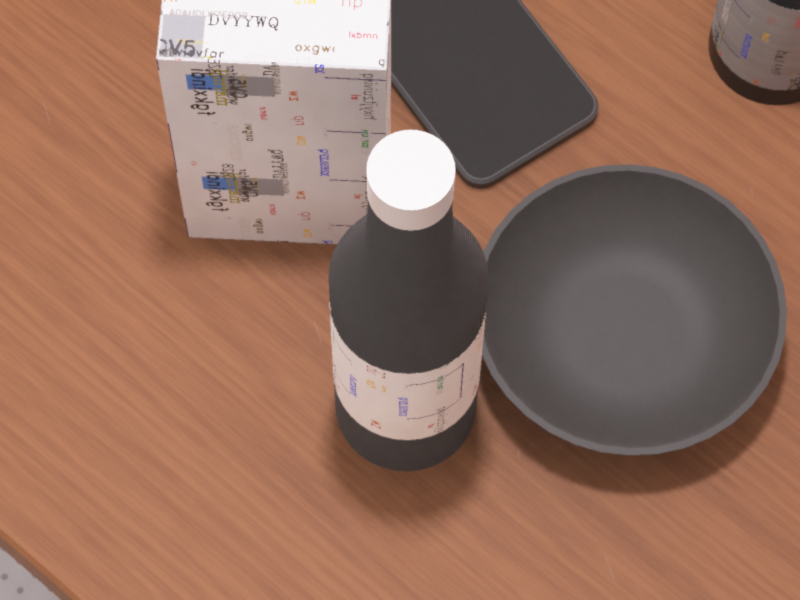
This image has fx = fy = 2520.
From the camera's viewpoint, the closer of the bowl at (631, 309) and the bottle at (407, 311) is the bottle.
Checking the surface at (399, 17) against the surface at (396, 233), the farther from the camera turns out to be the surface at (399, 17).
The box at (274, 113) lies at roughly 98.4 cm from the camera.
